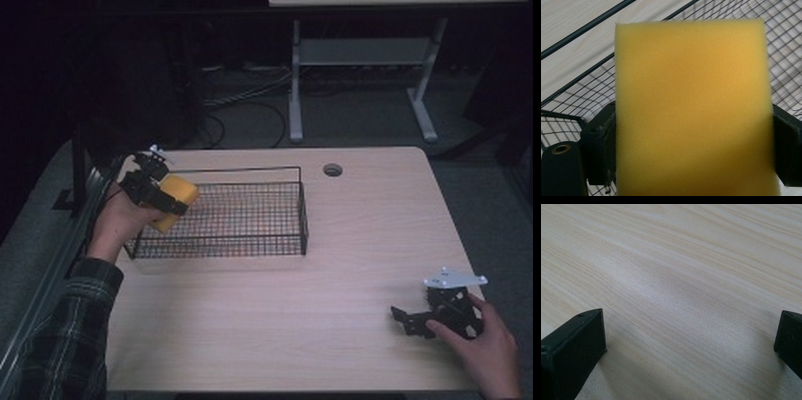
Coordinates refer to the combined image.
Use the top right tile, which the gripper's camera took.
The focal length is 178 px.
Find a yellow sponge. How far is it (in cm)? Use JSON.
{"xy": [693, 110], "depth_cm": 7.5}
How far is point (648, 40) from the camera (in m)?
0.076
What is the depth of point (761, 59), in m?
0.077
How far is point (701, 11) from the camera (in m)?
0.241
